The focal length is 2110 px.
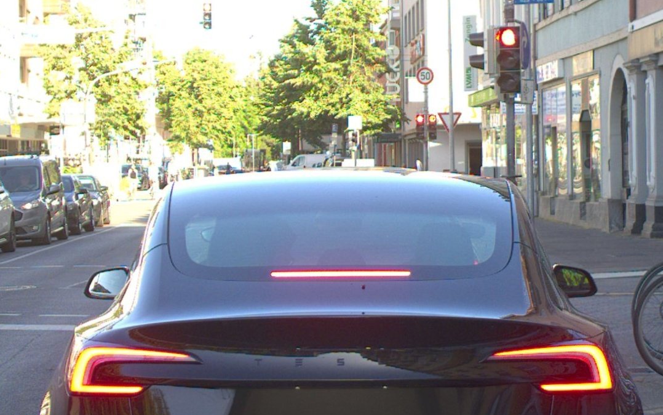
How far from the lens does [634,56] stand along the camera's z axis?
42045mm

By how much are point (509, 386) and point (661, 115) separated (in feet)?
111

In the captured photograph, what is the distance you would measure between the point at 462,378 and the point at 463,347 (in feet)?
0.29

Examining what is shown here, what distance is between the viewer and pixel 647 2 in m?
40.0

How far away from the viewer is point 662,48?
38079mm

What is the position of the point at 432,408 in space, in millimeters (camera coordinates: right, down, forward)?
(274, 540, 5707)

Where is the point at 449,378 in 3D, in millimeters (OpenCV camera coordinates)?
(319, 461, 5734)

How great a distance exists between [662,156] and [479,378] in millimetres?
33804

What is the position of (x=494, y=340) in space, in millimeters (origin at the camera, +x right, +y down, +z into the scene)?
(443, 358, 5717)

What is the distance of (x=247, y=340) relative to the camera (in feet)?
18.7

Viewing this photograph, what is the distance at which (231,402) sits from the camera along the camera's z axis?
5762 millimetres

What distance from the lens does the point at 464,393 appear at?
18.6 feet

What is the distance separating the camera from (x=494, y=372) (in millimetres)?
5750

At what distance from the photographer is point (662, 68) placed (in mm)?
38819

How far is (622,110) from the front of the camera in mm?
43650
